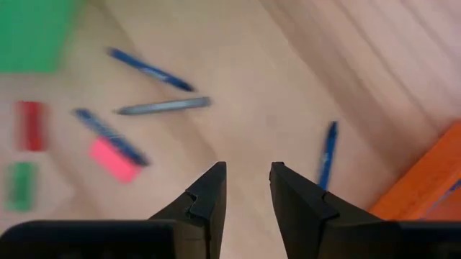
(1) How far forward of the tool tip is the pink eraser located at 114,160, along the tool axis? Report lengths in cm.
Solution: Approximately 10.2 cm.
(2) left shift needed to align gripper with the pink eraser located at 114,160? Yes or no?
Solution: Yes.
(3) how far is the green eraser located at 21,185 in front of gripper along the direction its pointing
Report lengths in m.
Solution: Approximately 0.103 m.
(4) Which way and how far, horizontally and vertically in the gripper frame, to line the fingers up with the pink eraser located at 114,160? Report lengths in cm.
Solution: Left 12.0 cm / down 4.8 cm.
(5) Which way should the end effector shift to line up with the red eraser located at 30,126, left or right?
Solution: Left.
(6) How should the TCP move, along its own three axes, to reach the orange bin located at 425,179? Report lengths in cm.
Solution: Right 12.6 cm / down 3.2 cm / forward 4.3 cm.
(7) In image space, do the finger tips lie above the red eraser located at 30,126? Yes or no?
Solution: No.
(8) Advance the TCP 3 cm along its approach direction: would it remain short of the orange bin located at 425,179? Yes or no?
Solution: Yes.
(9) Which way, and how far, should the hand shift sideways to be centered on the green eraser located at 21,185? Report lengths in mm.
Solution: Left 220 mm.
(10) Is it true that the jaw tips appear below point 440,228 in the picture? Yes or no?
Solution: No.
